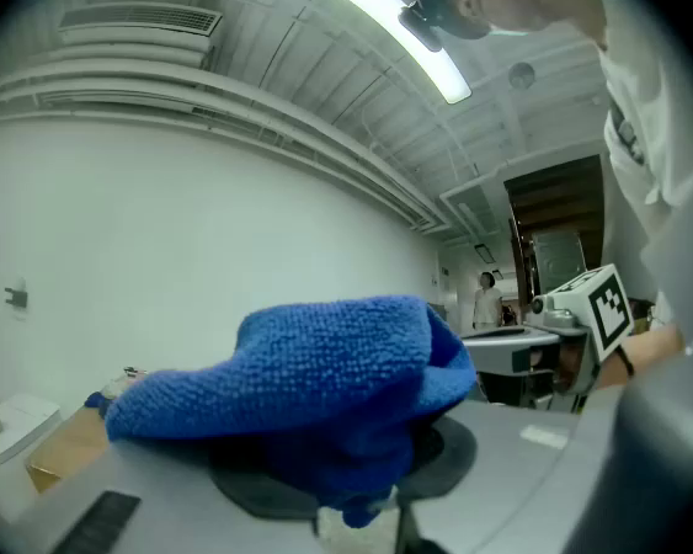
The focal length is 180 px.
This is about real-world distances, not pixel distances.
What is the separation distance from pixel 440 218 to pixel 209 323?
3.067 m

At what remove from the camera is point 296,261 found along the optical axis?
1.473 meters

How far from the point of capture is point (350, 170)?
72.95 inches

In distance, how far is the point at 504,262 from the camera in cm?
346.3

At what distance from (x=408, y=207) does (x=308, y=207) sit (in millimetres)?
1524

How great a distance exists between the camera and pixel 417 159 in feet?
6.199

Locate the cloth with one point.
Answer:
(307, 371)

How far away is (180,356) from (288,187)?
5.084 feet

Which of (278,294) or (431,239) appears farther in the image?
(431,239)

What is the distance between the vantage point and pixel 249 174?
1318 mm

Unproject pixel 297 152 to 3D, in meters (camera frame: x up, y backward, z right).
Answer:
(1.180, -1.541, -0.441)

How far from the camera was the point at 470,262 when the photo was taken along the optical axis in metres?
3.801

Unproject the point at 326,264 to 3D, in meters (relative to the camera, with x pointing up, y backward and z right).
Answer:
(0.118, -1.665, -0.176)

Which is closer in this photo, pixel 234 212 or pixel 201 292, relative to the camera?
pixel 201 292

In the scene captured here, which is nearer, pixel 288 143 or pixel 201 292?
pixel 201 292

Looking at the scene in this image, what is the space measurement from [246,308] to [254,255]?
39.0 cm

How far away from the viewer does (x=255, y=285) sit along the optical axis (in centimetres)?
123.4

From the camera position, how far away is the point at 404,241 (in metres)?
2.560
